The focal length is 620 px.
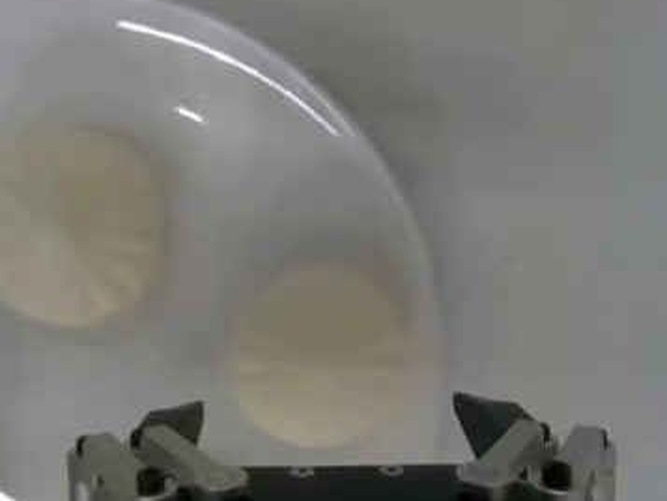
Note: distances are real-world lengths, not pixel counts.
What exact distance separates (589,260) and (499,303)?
0.058 meters

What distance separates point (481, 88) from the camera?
1.055 ft

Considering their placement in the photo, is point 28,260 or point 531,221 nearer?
point 28,260

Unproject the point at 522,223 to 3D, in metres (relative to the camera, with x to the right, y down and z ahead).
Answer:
(0.097, -0.014, 0.325)

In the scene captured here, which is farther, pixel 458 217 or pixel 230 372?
pixel 458 217

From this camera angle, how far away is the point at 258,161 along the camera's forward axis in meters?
0.273

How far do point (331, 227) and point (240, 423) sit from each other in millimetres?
98

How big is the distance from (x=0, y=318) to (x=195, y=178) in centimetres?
10.0

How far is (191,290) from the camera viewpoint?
0.270 meters

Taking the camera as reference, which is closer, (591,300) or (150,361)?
(150,361)

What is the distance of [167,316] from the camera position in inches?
10.54

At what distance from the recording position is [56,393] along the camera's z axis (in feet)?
0.832

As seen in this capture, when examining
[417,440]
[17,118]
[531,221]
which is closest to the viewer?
[17,118]

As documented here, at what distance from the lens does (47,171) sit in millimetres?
253

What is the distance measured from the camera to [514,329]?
321mm

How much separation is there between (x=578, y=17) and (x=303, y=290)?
0.212m

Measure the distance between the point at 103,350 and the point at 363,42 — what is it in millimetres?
189

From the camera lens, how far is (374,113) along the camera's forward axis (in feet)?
0.998

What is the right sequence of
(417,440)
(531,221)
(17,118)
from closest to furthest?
1. (17,118)
2. (417,440)
3. (531,221)

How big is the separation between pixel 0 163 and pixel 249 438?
0.522 feet

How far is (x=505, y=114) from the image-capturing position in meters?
0.325

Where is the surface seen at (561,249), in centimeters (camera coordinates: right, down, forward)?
(12.0, 0.0, 33.1)

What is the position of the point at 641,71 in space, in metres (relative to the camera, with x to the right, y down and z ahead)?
(0.170, -0.098, 0.350)
